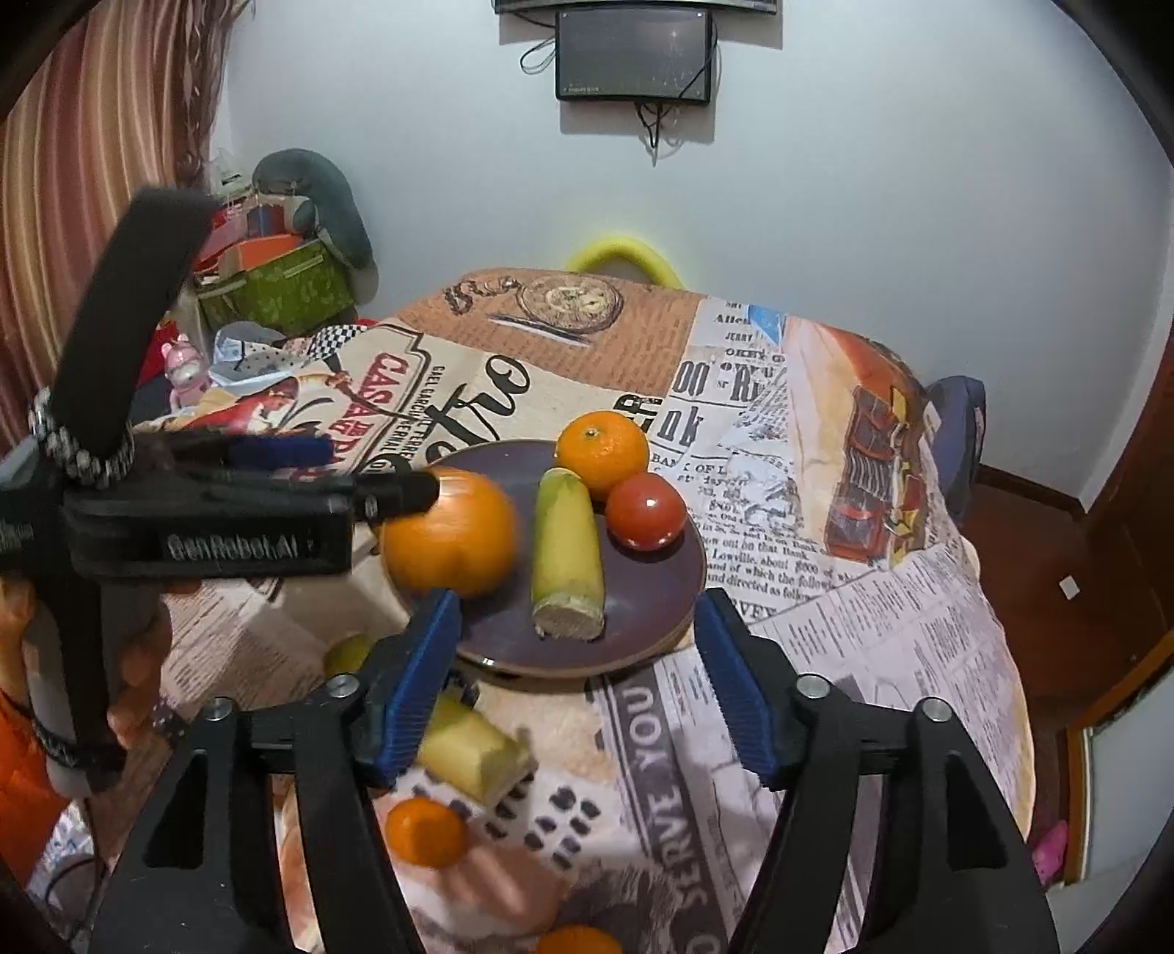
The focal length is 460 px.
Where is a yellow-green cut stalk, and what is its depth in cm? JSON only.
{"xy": [569, 568], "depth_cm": 21.2}
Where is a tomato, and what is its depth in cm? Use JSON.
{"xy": [646, 511], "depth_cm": 26.5}
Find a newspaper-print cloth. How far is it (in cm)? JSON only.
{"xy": [789, 432], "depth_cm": 35.2}
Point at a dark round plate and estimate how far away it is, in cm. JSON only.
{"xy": [654, 591], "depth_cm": 24.8}
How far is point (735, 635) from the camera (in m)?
0.090
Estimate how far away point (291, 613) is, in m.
0.230
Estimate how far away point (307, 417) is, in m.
0.368
